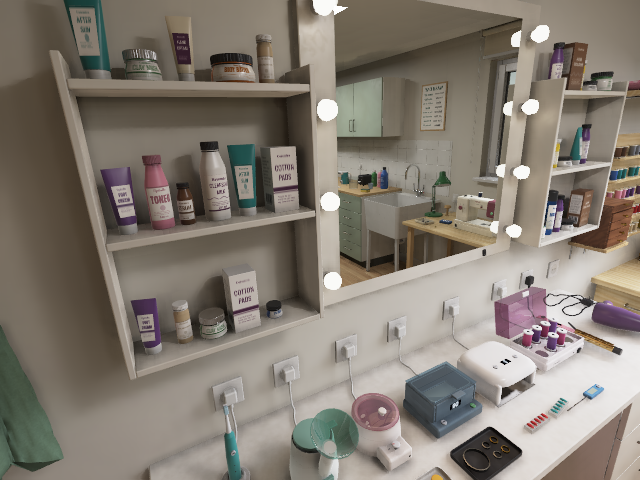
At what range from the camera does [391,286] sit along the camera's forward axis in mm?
1220

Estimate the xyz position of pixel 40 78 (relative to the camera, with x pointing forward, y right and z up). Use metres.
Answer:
(0.642, -0.511, 0.295)

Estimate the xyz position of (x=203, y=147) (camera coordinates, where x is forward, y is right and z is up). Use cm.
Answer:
(73.6, -24.4, 19.4)

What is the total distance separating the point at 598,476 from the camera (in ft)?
4.35

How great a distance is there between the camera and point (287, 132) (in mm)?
898

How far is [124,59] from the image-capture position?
0.64 m

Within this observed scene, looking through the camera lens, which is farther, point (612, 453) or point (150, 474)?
point (612, 453)

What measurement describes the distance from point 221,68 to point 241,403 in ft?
2.92

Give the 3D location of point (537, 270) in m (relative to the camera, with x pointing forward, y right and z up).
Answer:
(1.676, 1.039, -0.146)

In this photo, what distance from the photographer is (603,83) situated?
138.7cm

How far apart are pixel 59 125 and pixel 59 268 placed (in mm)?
287

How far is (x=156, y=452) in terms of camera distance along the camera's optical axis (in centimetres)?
94.0

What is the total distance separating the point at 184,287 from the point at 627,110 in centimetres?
216.4

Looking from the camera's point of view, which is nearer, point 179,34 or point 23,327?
point 179,34

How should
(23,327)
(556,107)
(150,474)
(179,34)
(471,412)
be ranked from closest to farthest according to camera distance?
(179,34) < (23,327) < (150,474) < (471,412) < (556,107)

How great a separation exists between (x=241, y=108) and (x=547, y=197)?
1.17 metres

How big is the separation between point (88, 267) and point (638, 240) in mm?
2865

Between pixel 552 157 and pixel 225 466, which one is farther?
pixel 552 157

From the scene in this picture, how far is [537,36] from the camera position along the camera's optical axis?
3.834 feet

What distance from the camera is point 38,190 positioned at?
2.233ft

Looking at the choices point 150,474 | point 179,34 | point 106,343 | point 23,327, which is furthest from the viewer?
point 150,474

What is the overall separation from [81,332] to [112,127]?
1.483 feet

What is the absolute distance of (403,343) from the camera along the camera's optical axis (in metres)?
1.33
